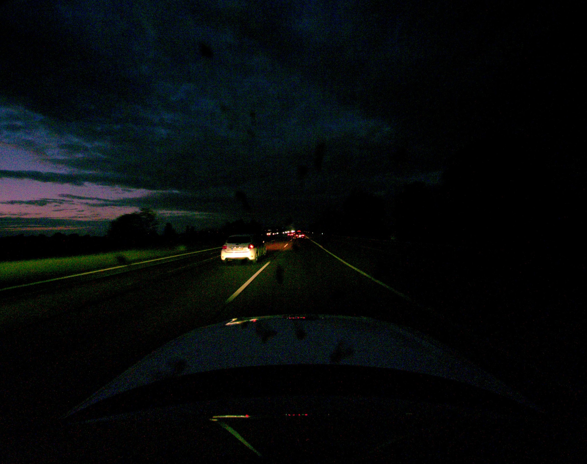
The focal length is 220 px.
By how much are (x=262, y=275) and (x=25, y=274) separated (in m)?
8.22

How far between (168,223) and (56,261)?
52.9 metres

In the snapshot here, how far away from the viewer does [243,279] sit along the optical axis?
23.5ft

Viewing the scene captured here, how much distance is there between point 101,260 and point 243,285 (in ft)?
30.1

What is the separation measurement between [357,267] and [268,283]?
431 cm

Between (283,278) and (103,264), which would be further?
(103,264)

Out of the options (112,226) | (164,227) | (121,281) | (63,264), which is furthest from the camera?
(164,227)

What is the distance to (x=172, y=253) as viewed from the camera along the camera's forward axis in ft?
55.2

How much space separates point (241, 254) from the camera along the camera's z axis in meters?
9.31

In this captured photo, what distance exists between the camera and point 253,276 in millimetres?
7732

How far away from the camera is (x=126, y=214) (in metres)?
43.2

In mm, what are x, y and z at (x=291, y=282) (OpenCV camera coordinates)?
(-182, 1537, 6567)

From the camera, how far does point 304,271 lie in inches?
330

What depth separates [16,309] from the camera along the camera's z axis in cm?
362

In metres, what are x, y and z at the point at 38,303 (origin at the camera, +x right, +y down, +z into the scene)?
(-4.64, 1.29, 3.94)

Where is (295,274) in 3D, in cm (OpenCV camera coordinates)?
(-9, 156, 787)

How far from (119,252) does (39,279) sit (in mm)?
4244

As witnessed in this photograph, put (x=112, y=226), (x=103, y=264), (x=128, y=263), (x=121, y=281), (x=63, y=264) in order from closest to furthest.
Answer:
(x=121, y=281), (x=63, y=264), (x=103, y=264), (x=128, y=263), (x=112, y=226)

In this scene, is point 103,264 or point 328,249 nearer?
point 103,264

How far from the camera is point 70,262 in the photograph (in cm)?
929

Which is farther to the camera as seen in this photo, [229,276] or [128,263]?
[128,263]

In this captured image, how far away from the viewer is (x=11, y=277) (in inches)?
285

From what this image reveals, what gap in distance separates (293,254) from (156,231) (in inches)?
1889
